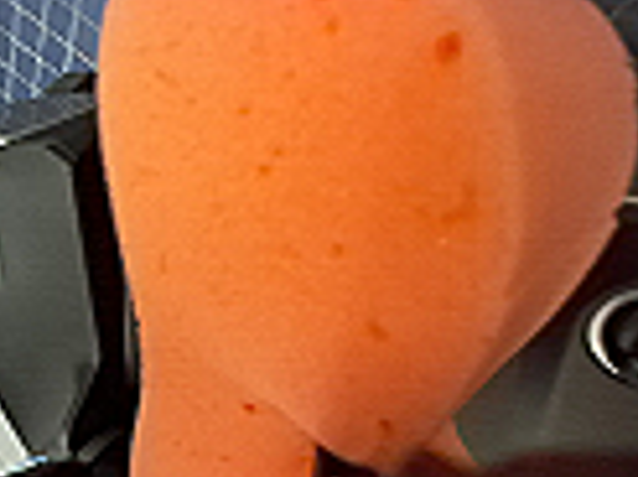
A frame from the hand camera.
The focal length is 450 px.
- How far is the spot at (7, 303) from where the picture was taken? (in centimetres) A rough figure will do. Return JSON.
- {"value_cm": 43}
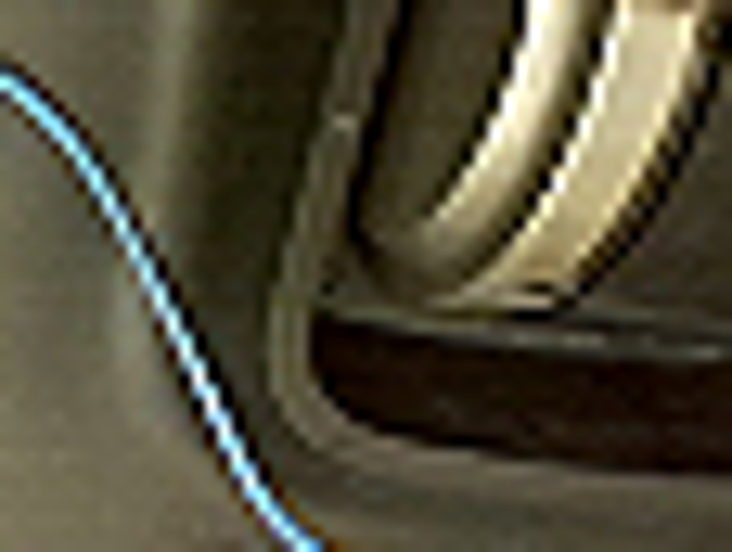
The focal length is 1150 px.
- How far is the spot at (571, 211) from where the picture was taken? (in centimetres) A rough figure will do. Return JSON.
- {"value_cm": 21}
